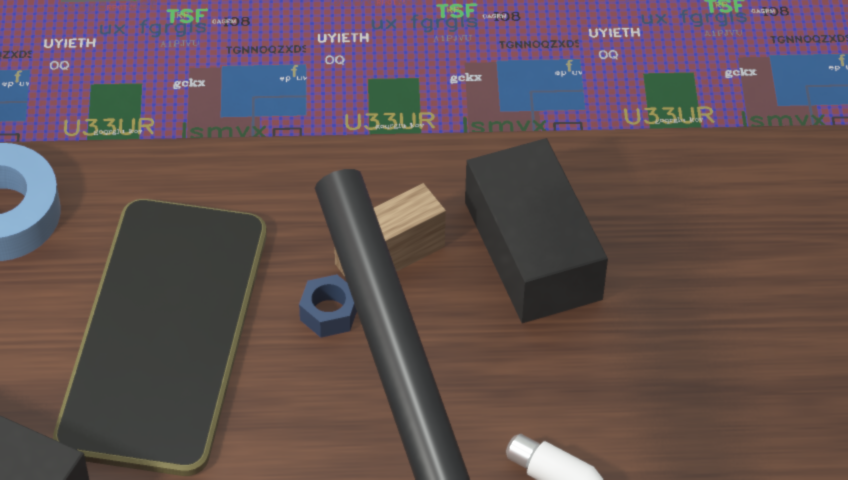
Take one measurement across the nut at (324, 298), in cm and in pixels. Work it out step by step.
Actual size: about 2.9 cm
Opposite edges: (320, 278), (332, 334)
Size in the image = sqrt((332 - 320)^2 + (334 - 278)^2) = 57 px
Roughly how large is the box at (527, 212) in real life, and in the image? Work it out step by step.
Actual size: about 8.7 cm
Opposite edges: (499, 151), (572, 308)
Size in the image = sqrt((572 - 499)^2 + (308 - 151)^2) = 173 px
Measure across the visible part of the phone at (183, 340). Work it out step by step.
Actual size: about 7.5 cm
Opposite edges: (90, 317), (235, 354)
Size in the image = sqrt((235 - 90)^2 + (354 - 317)^2) = 150 px
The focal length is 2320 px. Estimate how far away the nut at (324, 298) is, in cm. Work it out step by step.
Distance = focal length * actual size / size in the image = 2320 * 2.9 / 57 = 118.0 cm
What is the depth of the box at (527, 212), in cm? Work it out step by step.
Distance = focal length * actual size / size in the image = 2320 * 8.7 / 173 = 116.7 cm
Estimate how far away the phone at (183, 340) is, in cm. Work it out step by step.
Distance = focal length * actual size / size in the image = 2320 * 7.5 / 150 = 116.0 cm
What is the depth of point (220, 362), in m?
1.113
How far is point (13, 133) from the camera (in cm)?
231.6
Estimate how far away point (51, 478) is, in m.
1.026
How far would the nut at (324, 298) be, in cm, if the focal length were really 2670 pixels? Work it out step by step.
Distance = focal length * actual size / size in the image = 2670 * 2.9 / 57 = 135.8 cm
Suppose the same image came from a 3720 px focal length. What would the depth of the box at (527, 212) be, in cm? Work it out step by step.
Distance = focal length * actual size / size in the image = 3720 * 8.7 / 173 = 187.1 cm
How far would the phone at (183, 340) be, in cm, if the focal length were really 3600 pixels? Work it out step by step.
Distance = focal length * actual size / size in the image = 3600 * 7.5 / 150 = 180.0 cm
